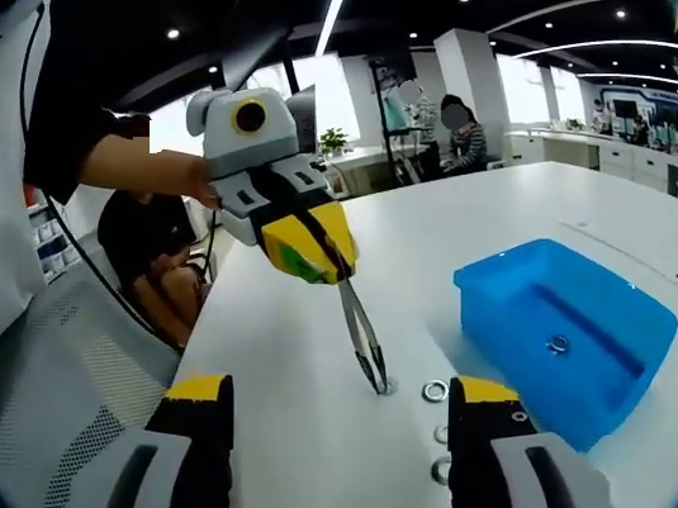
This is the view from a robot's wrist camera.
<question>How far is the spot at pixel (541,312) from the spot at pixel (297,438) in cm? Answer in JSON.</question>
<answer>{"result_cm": 22.6}</answer>
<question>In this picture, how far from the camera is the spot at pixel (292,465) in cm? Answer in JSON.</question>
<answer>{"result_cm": 12.7}</answer>
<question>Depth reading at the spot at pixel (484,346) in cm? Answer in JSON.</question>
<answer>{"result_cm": 17.2}</answer>
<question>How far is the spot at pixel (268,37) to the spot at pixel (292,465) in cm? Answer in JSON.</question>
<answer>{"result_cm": 92.1}</answer>
